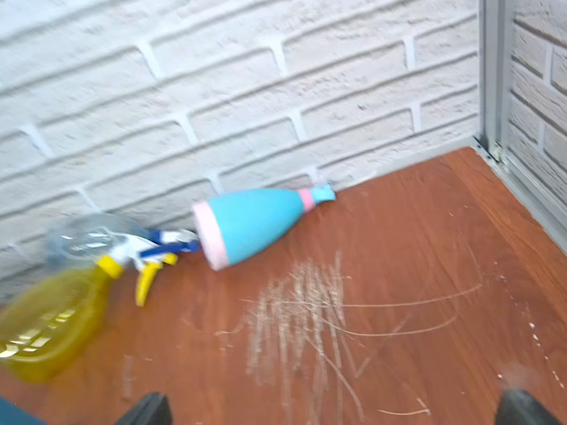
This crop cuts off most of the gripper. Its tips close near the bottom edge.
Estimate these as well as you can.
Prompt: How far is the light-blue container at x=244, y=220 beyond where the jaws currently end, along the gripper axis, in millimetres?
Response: 346 mm

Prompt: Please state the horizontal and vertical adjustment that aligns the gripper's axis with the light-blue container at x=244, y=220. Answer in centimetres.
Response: 12 cm left and 15 cm down

